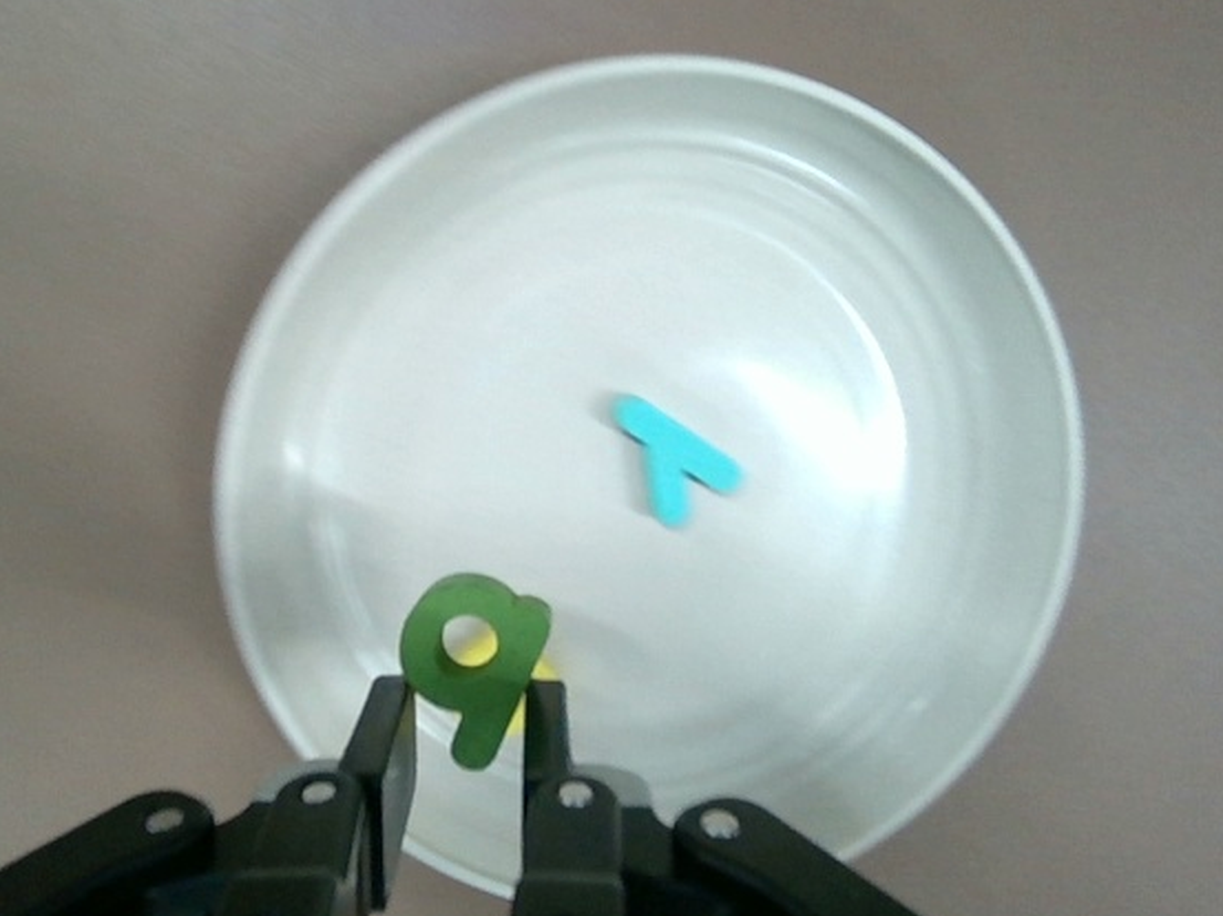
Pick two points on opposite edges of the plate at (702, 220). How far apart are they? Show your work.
True span ≈ 19.5 cm
Edge pixels: (241, 355), (1080, 514)
Span in pixels = √((1080 - 241)² + (514 - 355)²) = 854 px
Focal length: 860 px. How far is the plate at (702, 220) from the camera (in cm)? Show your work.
Depth = focal length · true span / span in pixels = 860 · 19.5 / 854 = 19.6 cm
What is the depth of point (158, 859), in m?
0.103
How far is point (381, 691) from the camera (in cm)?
15.1
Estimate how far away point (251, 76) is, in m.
0.197
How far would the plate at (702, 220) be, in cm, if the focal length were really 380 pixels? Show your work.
Depth = focal length · true span / span in pixels = 380 · 19.5 / 854 = 8.7 cm
